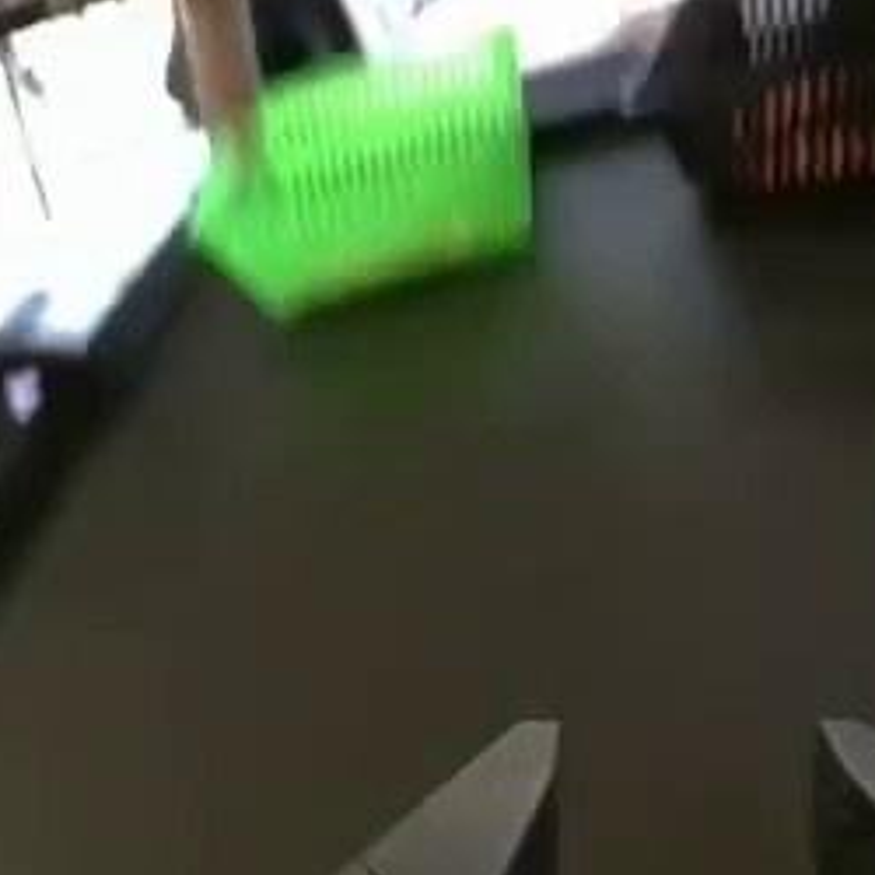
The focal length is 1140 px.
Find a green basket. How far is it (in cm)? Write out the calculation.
Position in the image: (383, 197)
Opposite edges: (195, 227), (523, 128)
Size in the image = √((523 - 195)² + (227 - 128)²) = 343 px
True size ≈ 14.4 cm
Distance from the camera = focal length × true size / size in the image = 1140 × 14.4 / 343 = 47.9 cm
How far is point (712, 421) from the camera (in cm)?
35.9
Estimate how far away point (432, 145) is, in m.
0.468
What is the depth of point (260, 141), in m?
0.530
